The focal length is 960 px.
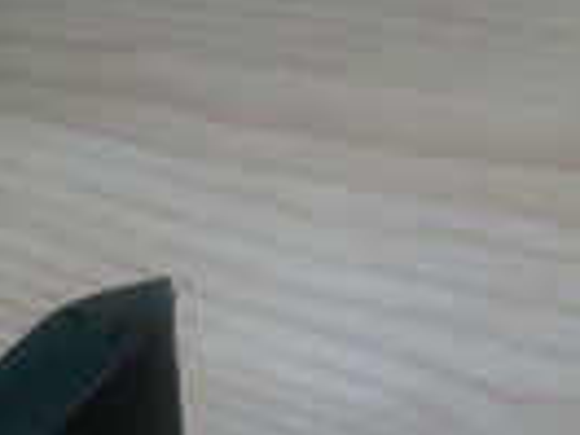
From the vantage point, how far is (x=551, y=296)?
15.4 centimetres

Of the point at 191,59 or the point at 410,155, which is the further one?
the point at 191,59

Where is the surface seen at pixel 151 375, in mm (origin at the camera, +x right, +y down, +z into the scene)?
(-12, 15, 91)

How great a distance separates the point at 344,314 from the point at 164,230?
1.75 inches

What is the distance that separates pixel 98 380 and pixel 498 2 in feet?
0.548

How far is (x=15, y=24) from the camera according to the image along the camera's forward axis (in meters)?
0.263

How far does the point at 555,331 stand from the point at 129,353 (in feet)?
0.277

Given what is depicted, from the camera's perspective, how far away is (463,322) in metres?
0.155

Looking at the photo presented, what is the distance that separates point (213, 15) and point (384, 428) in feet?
0.436

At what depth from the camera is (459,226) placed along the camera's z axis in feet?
0.563

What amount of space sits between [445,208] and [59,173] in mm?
85

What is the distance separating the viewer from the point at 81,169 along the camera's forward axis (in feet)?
0.692

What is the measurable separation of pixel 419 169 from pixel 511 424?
0.204ft

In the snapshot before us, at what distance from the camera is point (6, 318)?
183mm

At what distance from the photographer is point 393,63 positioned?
21.2 centimetres

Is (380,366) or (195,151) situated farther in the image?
(195,151)

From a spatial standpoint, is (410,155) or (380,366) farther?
(410,155)

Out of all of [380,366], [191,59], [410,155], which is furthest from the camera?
[191,59]

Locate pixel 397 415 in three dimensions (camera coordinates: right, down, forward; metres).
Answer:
(0.017, 0.031, 0.145)

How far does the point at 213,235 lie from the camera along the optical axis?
18.6 centimetres

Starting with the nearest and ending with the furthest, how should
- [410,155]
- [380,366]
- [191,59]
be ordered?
[380,366], [410,155], [191,59]

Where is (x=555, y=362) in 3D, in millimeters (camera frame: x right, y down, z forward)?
(42, 23, 144)

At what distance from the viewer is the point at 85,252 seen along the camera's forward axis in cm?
19.1
